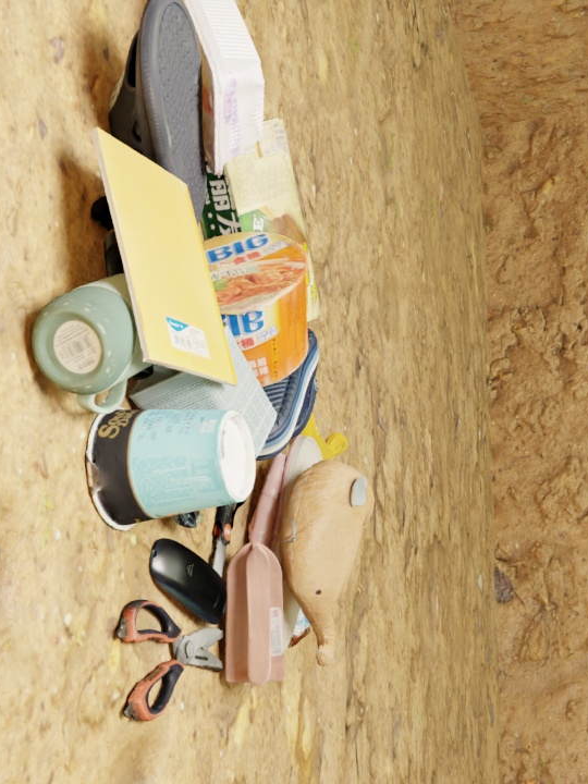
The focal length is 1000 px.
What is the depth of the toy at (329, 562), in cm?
111.9
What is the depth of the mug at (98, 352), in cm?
81.3
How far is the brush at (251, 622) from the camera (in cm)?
105.1
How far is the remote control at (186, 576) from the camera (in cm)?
97.9
